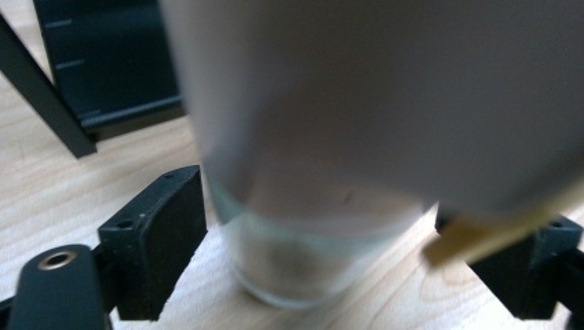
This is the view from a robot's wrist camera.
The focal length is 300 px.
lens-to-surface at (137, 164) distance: 20 cm
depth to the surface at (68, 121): 18 cm
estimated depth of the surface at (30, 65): 15 cm
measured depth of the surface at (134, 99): 21 cm
